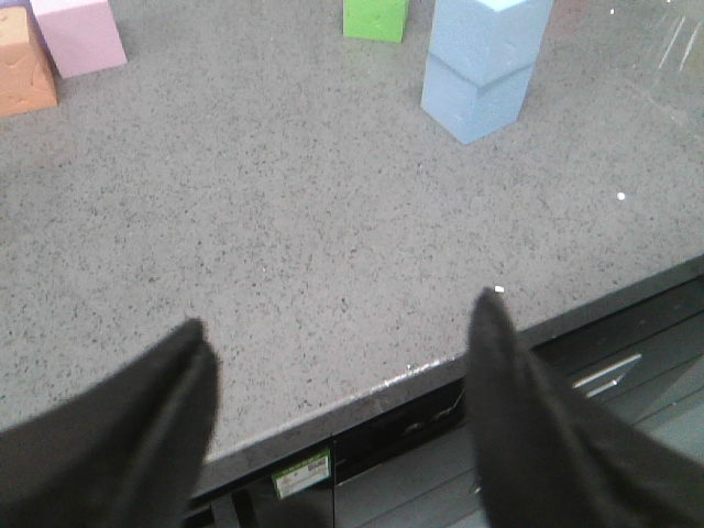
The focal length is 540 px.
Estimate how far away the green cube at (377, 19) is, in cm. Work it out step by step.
Real size: about 6.1 cm
Edge pixels: (343, 17), (405, 21)
Size in pixels = sqrt((405 - 343)^2 + (21 - 17)^2) = 62 px
Depth = focal length * real size / size in pixels = 540 * 6.1 / 62 = 53.1 cm
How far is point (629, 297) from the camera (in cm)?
38.3
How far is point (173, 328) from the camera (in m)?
0.339
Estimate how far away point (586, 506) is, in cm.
7.2
